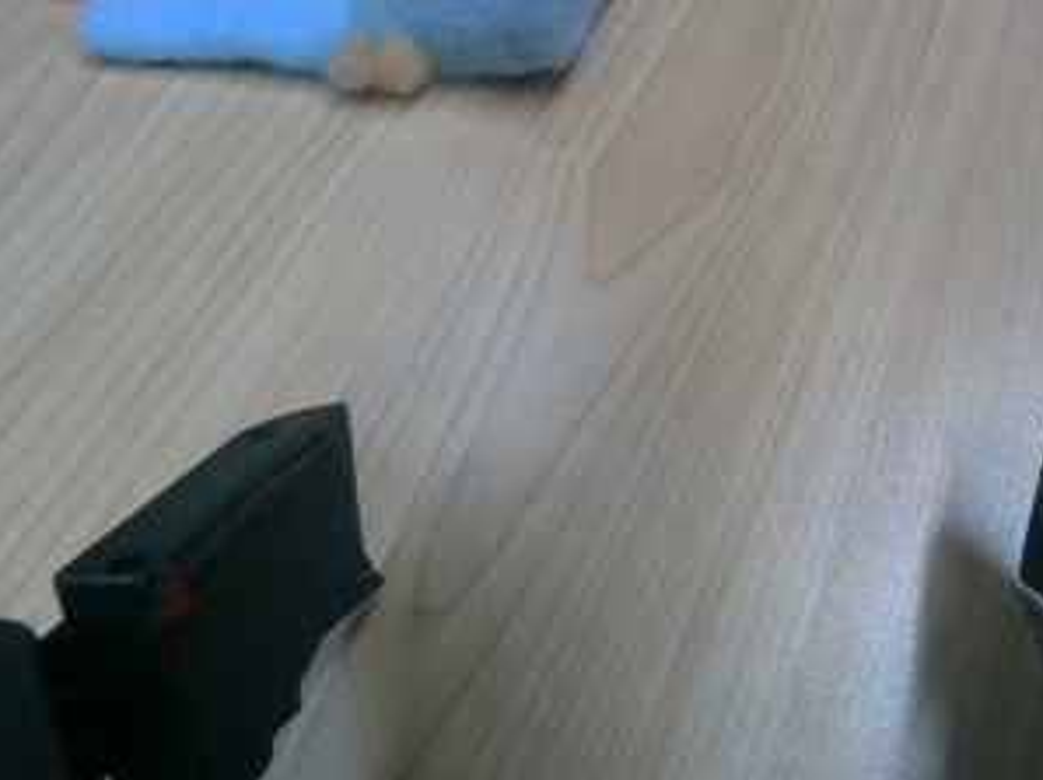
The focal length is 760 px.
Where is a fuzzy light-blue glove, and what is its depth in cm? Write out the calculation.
Location: (383, 43)
Edge pixels: (82, 47), (579, 47)
Span in pixels = 579 - 82 = 497 px
Actual span ≈ 10.1 cm
Depth = focal length * actual span / span in pixels = 760 * 10.1 / 497 = 15.4 cm
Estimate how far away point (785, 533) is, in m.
0.104
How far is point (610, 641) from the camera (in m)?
0.098
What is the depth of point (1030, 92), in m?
0.145
